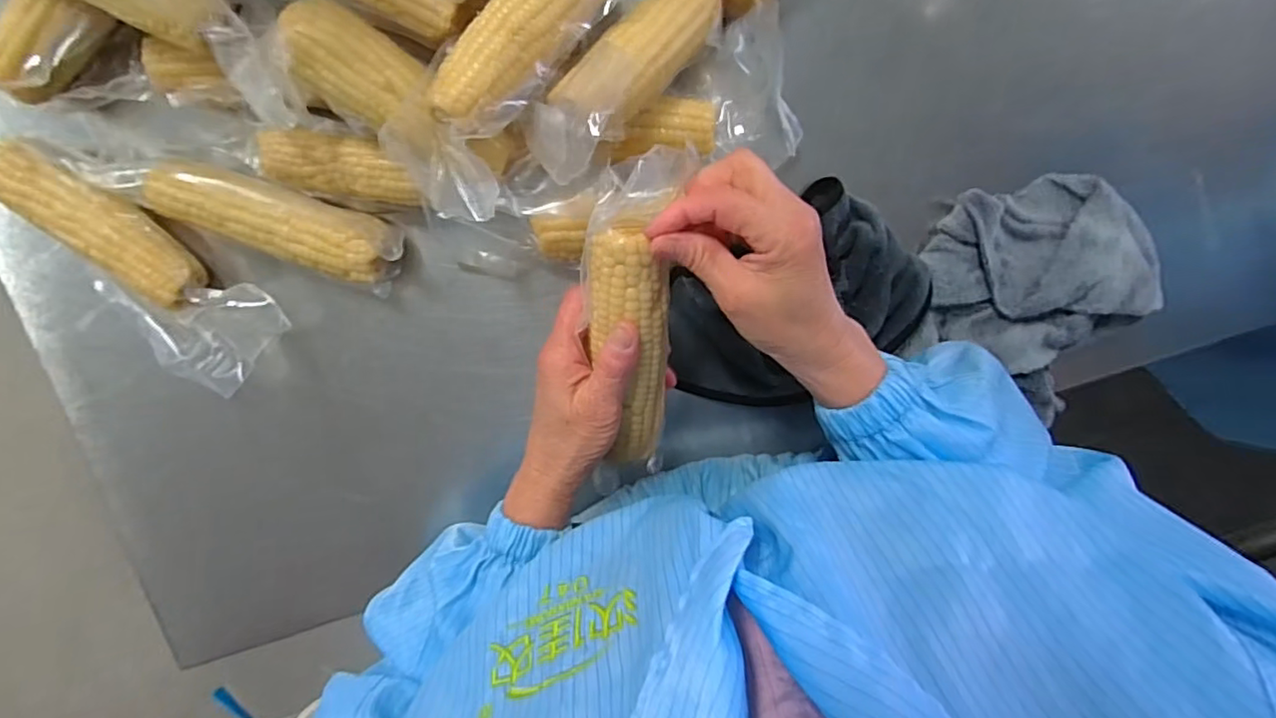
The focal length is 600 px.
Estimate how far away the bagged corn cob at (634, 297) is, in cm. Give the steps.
Edge pixels: (658, 147), (612, 488)
Real span ≈ 21.3 cm
Span in pixels = √((658 - 612)² + (488 - 147)²) = 344 px
Distance from the camera = focal length × real span / span in pixels = 600 × 21.3 / 344 = 37.2 cm
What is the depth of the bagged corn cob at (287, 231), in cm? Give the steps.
Edge pixels: (143, 175), (397, 261)
Real span ≈ 19.5 cm
Span in pixels = √((397 - 143)² + (261 - 175)²) = 268 px
Distance from the camera = focal length × real span / span in pixels = 600 × 19.5 / 268 = 43.7 cm
